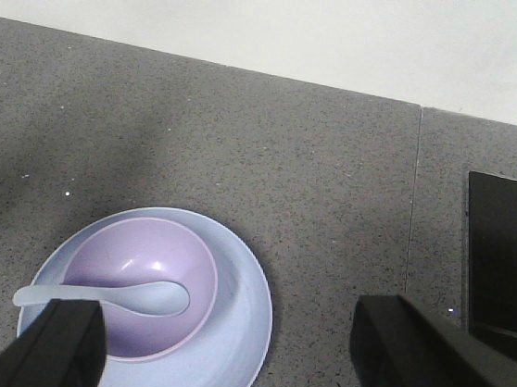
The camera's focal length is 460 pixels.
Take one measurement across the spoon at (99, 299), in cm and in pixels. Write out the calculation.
Actual span: about 14.6 cm
Endpoints: (13, 299), (188, 299)
Span in the image = 188 - 13 = 175 px
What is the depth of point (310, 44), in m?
0.593
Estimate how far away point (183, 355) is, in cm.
40.1
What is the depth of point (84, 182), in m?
0.525
